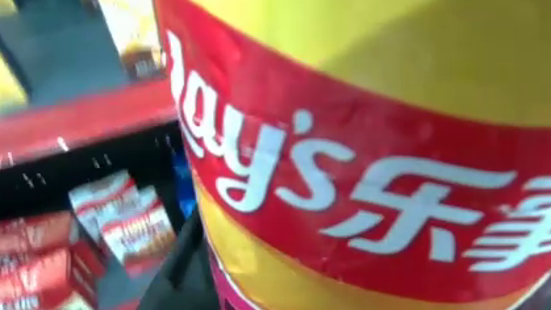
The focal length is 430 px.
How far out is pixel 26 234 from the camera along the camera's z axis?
0.687m

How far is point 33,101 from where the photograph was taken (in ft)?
1.410

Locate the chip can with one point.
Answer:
[414,162]

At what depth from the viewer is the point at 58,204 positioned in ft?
2.569

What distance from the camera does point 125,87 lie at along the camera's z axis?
44.3 cm

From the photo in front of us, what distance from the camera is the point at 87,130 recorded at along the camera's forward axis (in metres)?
0.448

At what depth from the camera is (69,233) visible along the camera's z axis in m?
0.689

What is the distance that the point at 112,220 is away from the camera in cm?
70.1
